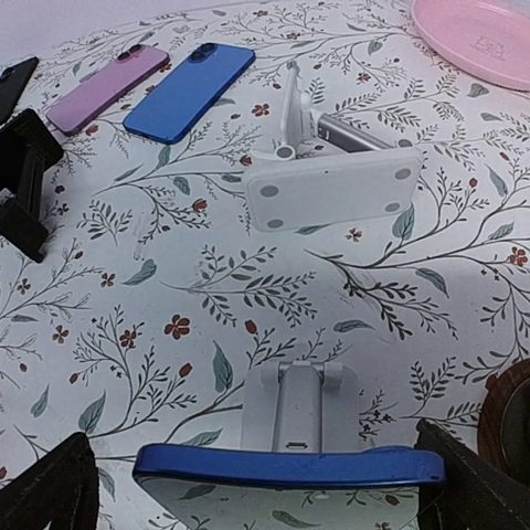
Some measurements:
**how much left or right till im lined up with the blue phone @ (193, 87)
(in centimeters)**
left: 5.4

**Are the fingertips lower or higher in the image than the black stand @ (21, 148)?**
lower

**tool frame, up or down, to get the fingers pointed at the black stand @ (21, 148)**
up

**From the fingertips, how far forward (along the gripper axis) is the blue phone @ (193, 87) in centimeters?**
31.2

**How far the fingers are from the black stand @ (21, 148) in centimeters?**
32.4

